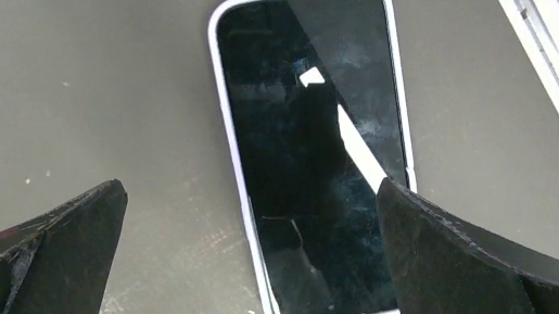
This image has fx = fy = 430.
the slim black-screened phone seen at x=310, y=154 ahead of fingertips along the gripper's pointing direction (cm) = 3.1
